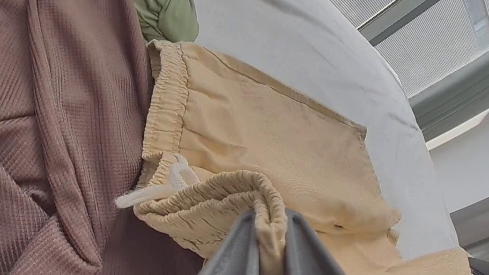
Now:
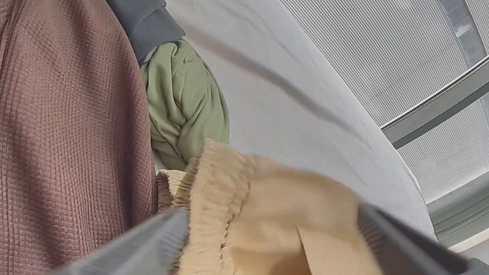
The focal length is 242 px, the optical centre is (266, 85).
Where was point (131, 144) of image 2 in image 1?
[125, 21]
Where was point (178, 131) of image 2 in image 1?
[157, 16]
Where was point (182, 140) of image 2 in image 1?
[161, 22]
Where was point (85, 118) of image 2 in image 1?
[91, 9]
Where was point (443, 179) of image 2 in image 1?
[424, 72]
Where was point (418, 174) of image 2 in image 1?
[400, 69]
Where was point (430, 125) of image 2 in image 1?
[406, 21]
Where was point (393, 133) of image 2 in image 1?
[371, 31]
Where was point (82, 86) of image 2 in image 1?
out of view
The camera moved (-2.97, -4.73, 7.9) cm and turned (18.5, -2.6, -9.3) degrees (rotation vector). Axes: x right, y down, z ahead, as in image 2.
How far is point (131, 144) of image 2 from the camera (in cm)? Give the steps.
Match in image 1: (125, 21)
Lens distortion: too large to triangulate
Estimated depth ~ 13.7 cm
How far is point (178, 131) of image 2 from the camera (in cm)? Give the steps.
Match in image 1: (157, 16)
Lens distortion: too large to triangulate
Estimated depth ~ 19.2 cm
